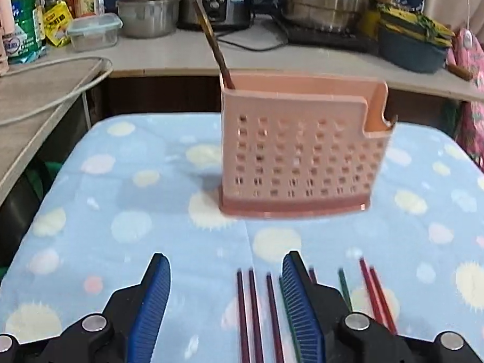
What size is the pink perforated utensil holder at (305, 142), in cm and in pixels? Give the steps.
Actual span ≈ 15.9 cm
Edge pixels: (305, 216), (307, 74)
Apparent span = √((307 - 305)² + (216 - 74)²) = 142 px
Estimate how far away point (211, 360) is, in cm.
23.4
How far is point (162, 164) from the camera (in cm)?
44.3
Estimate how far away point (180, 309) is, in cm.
27.3
